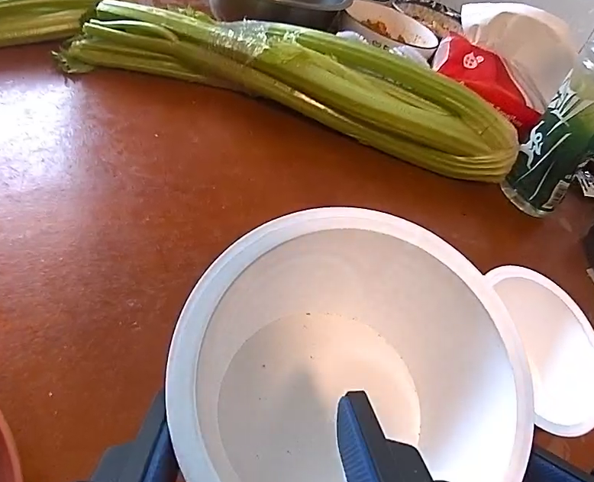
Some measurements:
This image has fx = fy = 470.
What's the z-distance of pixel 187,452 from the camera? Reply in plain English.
I'd say 0.093 m.

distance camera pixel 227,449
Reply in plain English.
Looks like 0.135 m.

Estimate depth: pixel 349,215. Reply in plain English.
Around 0.142 m.

